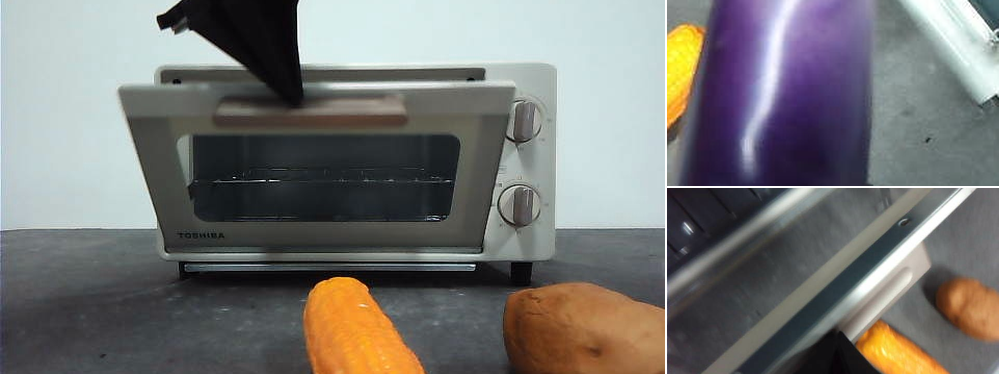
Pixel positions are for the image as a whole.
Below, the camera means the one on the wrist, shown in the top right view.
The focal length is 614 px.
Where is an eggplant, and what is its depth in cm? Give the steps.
Pixel: (787, 103)
Endpoints: (700, 63), (870, 73)
Size in pixels = sqrt((870 - 700)^2 + (73 - 63)^2) = 170 px
True size: about 2.9 cm
Depth = focal length * true size / size in pixels = 614 * 2.9 / 170 = 10.5 cm
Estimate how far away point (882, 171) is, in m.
0.439
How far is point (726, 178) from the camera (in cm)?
9.5
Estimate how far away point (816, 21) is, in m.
0.098
